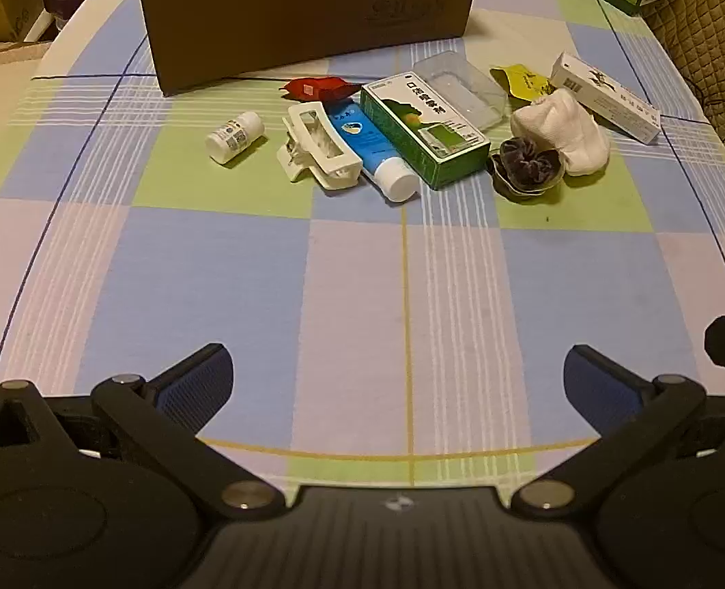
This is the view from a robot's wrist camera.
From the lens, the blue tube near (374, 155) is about 0.412 m away.
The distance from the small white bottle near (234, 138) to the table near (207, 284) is 0.131 m.
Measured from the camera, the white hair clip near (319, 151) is 0.404 m away.
